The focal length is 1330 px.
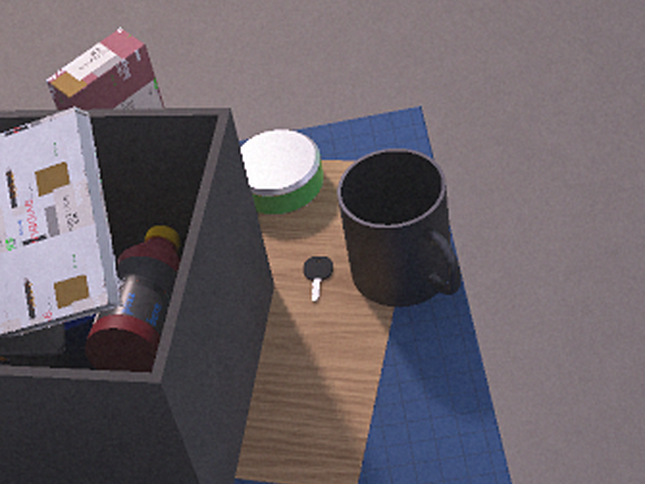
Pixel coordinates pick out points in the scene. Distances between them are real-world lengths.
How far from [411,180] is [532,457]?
924 mm

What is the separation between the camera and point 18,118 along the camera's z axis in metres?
1.067

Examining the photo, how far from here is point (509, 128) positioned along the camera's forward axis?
2.429 meters

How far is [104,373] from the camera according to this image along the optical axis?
88.3 cm

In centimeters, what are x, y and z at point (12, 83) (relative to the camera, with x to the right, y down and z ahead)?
(-63.8, -32.7, 270.5)

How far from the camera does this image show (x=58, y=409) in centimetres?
91.8

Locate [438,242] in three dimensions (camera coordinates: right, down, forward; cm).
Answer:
(9.3, 0.0, 109.2)

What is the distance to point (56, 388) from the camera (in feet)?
2.941

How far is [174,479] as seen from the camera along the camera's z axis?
970mm

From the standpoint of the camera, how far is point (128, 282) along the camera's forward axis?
1.045 m

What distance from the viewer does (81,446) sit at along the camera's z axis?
3.128ft
